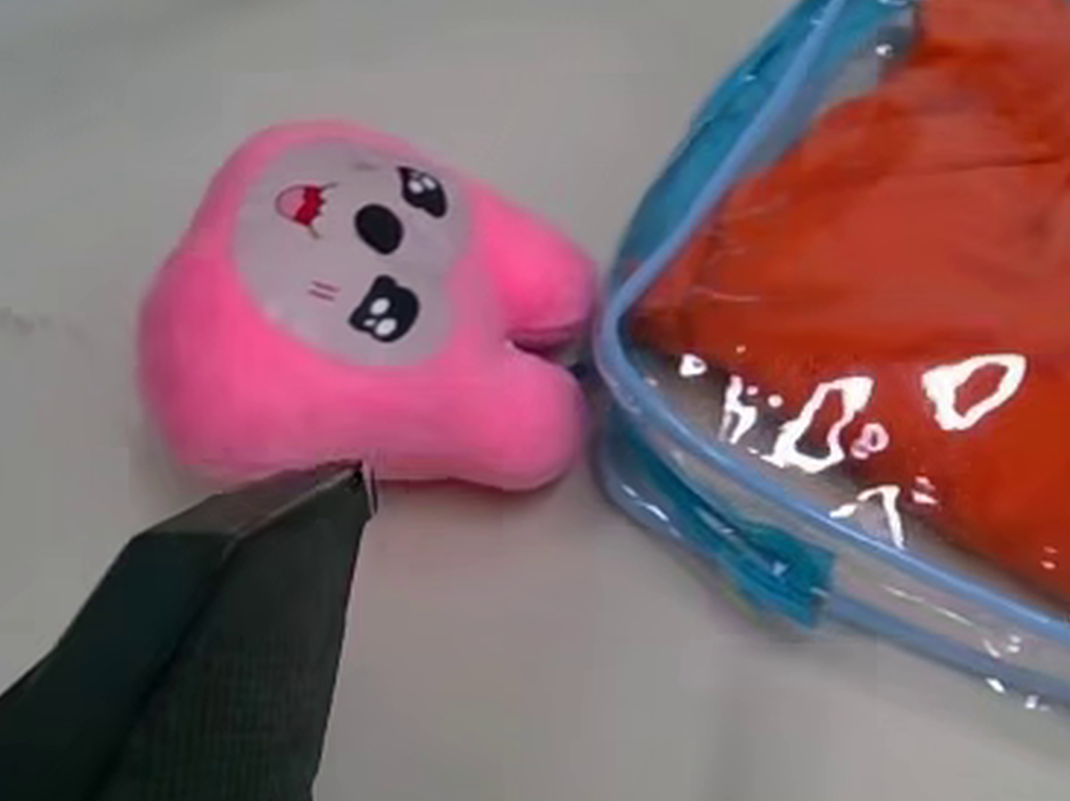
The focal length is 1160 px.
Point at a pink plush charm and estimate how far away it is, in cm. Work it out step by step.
Pixel: (349, 305)
Endpoints: (151, 295), (589, 313)
Span in pixels = sqrt((589 - 151)^2 + (313 - 295)^2) = 438 px
True span: about 9.0 cm
Distance from the camera = focal length * true span / span in pixels = 1160 * 9.0 / 438 = 23.8 cm
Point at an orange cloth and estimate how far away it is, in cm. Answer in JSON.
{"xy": [1050, 267], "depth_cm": 27.1}
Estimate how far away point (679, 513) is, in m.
0.24
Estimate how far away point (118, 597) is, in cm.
7.0
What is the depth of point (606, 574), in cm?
24.3
